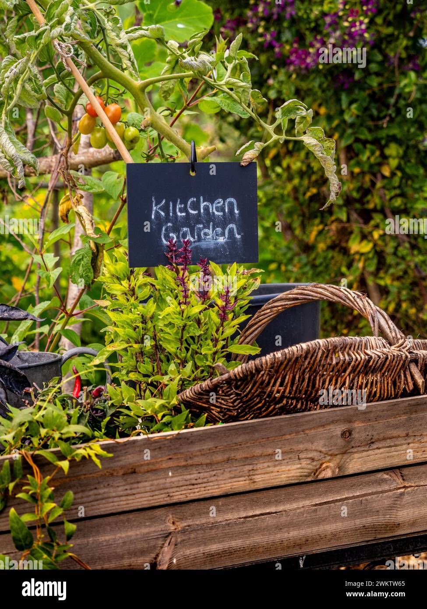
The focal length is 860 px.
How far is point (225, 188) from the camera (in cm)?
137.2
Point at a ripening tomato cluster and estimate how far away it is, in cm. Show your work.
Position in the image: (101, 131)
Edge pixels: (82, 115), (138, 140)
Span in the image = sqrt((138 - 82)**2 + (140 - 115)**2) = 61 px
True span ~ 10.1 cm
Depth = focal length * true span / span in the image = 860 * 10.1 / 61 = 142.4 cm
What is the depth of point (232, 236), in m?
1.382
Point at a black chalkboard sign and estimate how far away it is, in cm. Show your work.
Position in the image: (192, 211)
Edge pixels: (127, 210), (256, 212)
Span in the image = sqrt((256 - 127)**2 + (212 - 210)**2) = 129 px
True span ~ 20.4 cm
Depth = focal length * true span / span in the image = 860 * 20.4 / 129 = 136.0 cm
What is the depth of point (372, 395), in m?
1.261
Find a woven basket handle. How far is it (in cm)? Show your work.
Position in the image: (331, 296)
Edge pixels: (263, 305), (404, 336)
Span in the image = sqrt((404 - 263)**2 + (336 - 305)**2) = 144 px
True span ~ 21.7 cm
Depth = focal length * true span / span in the image = 860 * 21.7 / 144 = 129.6 cm
